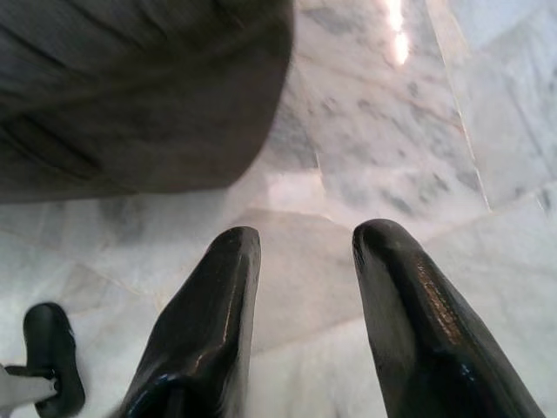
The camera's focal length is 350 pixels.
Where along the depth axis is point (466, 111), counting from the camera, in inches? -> 28.5 in
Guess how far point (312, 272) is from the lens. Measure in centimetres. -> 63.9 cm
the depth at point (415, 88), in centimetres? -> 72.2 cm
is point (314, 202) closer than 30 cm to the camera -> no
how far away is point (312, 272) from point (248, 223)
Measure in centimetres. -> 14.7 cm
